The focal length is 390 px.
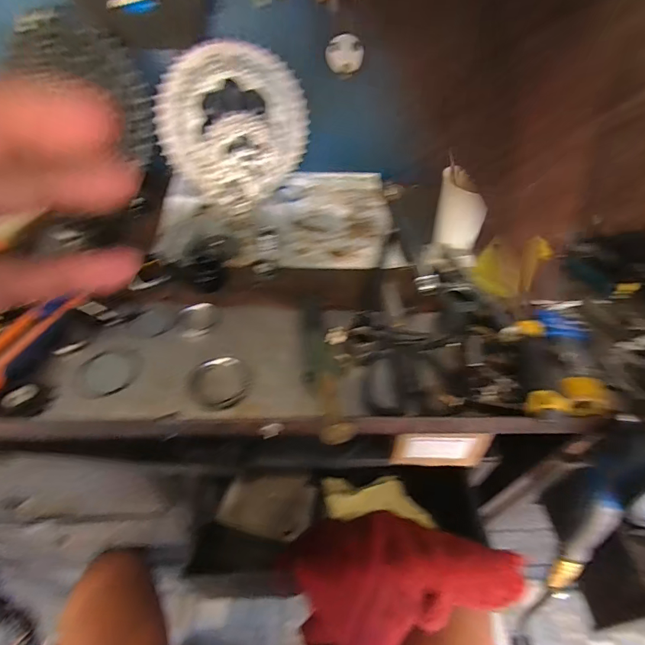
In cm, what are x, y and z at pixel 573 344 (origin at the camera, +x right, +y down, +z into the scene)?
(24.2, 2.1, 37.7)

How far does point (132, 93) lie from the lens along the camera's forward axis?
1.501 feet

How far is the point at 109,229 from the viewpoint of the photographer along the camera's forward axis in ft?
1.600

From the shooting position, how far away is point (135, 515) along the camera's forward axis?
0.560 meters

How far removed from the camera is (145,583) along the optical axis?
601 millimetres

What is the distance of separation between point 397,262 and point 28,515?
0.583 metres

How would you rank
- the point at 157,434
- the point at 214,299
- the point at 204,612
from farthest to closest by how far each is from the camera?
the point at 204,612 → the point at 214,299 → the point at 157,434

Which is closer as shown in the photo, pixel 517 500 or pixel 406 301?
pixel 406 301

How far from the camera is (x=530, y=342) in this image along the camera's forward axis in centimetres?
35.9

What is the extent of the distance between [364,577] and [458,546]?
0.103 m

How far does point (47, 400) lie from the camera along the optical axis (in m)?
0.327

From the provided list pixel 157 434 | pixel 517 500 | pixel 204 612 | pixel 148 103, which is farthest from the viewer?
pixel 204 612

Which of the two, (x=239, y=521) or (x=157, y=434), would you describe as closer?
(x=157, y=434)

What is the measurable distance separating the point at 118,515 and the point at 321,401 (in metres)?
0.418

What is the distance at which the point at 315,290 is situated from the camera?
448 millimetres

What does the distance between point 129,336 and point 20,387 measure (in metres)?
0.094

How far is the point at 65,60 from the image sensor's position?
0.454 m

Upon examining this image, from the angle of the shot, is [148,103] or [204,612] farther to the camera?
[204,612]

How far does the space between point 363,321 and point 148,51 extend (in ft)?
1.294

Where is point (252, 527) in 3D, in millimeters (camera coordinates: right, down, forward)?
(-88, 261, 495)

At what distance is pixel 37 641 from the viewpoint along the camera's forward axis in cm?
64.0

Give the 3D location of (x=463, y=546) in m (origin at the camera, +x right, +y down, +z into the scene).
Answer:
(0.143, 0.226, 0.394)

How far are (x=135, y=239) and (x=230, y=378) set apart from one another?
11.26 inches
